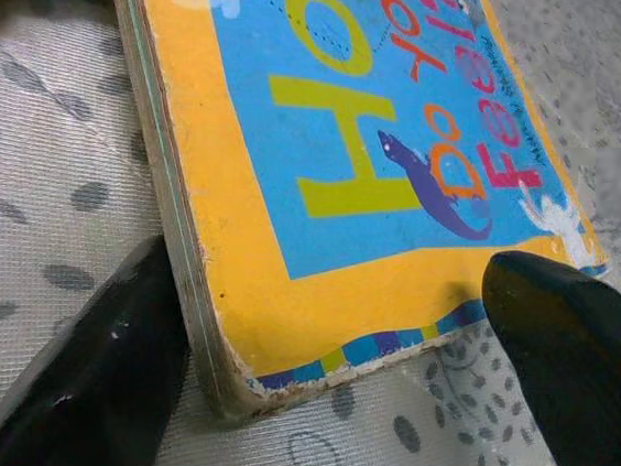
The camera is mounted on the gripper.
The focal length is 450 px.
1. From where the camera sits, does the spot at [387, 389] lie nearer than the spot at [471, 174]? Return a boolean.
true
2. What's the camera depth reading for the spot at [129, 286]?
74 millimeters
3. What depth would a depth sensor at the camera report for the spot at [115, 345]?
63 millimeters
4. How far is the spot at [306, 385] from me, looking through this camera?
76 millimeters
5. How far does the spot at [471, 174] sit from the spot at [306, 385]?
91 millimeters
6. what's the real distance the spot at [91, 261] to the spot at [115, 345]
30 millimeters
